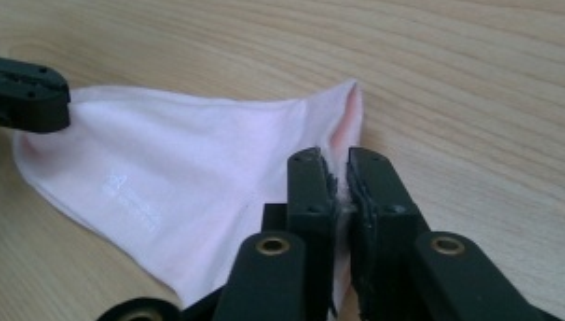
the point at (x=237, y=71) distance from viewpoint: 19.2cm.
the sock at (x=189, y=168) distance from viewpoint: 16.6cm.
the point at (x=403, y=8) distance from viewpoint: 17.1cm.
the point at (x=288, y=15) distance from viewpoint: 19.8cm.
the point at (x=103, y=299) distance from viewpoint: 15.9cm.
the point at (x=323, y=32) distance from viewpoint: 18.2cm.
